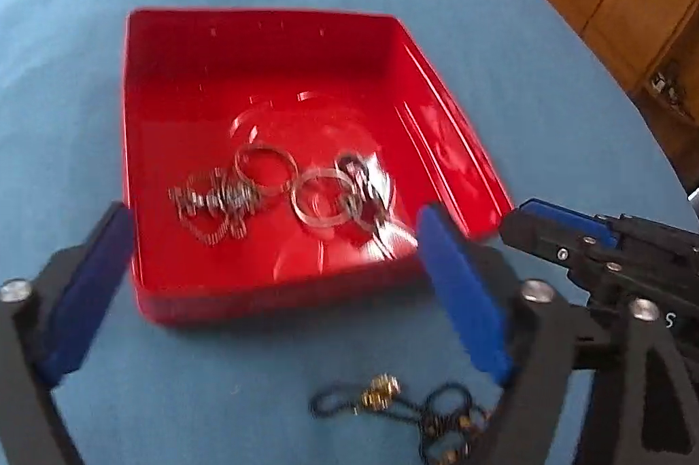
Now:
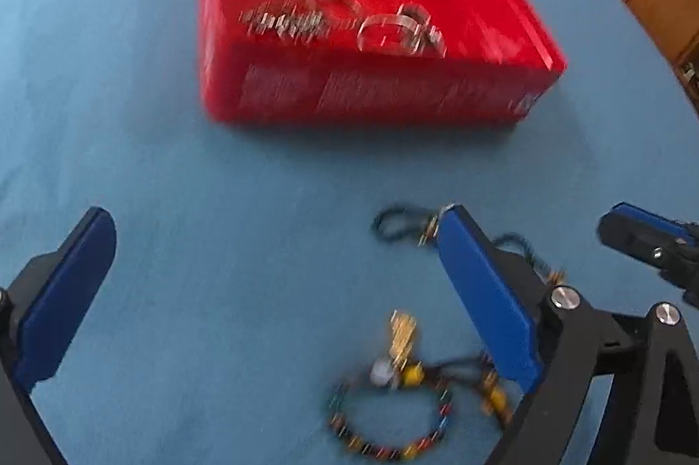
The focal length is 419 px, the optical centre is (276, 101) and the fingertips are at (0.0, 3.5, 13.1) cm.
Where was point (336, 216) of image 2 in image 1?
[273, 399]
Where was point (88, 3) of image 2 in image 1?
[20, 191]
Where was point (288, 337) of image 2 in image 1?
out of view
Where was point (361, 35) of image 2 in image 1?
[295, 199]
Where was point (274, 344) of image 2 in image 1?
out of view
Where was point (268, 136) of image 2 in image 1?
[203, 329]
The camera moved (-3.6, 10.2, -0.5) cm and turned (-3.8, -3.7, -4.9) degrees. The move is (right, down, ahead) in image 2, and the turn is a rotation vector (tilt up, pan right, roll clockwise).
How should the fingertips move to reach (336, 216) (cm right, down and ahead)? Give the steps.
In image 1: (273, 399)
Lens distortion: too large to triangulate
Depth ≈ 22.0 cm
Right of the camera ≈ 3.3 cm
Down from the camera ≈ 6.3 cm
Offset = (right, down, depth) - fingertips = (3.3, 6.3, 22.0) - (0.0, 3.5, 13.1) = (3.3, 2.8, 8.9) cm
Between the fingers? no
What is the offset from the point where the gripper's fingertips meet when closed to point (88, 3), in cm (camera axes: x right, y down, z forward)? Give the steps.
In image 1: (20, 191)
Lens distortion: too large to triangulate
Depth ≈ 27.5 cm
Right of the camera ≈ -13.6 cm
Down from the camera ≈ -7.1 cm
Offset = (right, down, depth) - fingertips = (-13.6, -7.1, 27.5) - (0.0, 3.5, 13.1) = (-13.6, -10.6, 14.4) cm
Between the fingers? no
